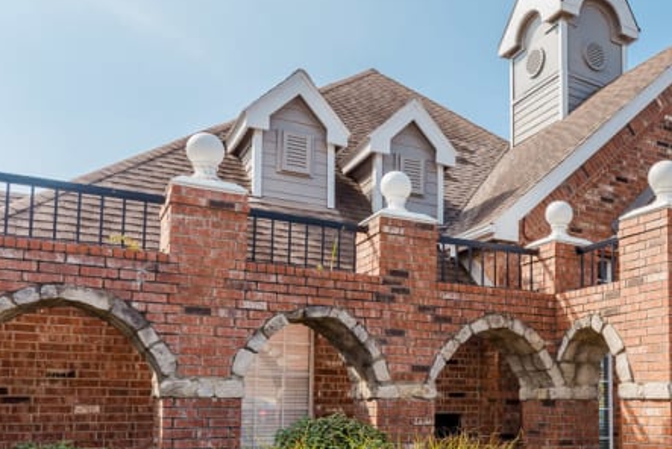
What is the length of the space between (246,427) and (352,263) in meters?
2.64

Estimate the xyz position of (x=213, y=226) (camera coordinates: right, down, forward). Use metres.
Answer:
(-1.09, 0.04, 6.98)

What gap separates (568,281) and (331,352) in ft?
10.9

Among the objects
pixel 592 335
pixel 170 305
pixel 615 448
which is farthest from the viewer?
pixel 615 448

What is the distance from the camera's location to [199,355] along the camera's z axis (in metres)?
6.71

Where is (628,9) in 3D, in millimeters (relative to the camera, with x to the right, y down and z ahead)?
(6162, -4513, 14556)

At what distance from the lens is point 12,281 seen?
20.8 feet

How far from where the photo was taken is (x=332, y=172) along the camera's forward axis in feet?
37.5

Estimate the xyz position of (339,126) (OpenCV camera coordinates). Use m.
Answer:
(0.12, -1.50, 11.41)

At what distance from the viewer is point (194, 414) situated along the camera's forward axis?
21.7 ft

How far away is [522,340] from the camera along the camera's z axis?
827cm

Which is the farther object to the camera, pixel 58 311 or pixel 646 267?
pixel 58 311

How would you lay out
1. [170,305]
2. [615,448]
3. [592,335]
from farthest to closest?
1. [615,448]
2. [592,335]
3. [170,305]

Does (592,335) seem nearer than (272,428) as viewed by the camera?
Yes

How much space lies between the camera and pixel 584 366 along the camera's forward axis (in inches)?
327

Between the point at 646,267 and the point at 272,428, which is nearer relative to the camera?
the point at 646,267

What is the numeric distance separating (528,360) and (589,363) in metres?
0.75

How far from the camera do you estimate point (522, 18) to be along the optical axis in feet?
50.2

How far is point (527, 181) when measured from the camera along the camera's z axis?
10727mm

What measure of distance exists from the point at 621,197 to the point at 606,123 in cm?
118

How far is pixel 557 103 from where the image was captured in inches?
548

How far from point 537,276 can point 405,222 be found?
2.17 m

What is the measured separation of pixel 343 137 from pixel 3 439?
6100 millimetres
